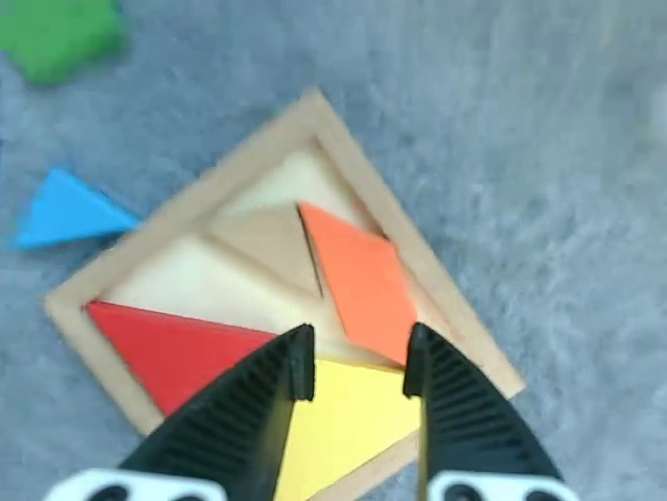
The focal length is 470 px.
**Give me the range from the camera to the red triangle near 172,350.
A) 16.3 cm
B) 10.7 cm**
A) 16.3 cm

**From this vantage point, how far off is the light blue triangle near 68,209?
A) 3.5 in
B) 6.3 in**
B) 6.3 in

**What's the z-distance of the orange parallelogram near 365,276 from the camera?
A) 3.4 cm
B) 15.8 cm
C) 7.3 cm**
B) 15.8 cm

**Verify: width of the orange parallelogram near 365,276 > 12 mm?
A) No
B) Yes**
B) Yes

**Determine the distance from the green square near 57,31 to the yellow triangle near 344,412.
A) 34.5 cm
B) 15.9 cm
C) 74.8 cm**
B) 15.9 cm

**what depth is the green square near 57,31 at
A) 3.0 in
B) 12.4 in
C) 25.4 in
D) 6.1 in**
D) 6.1 in

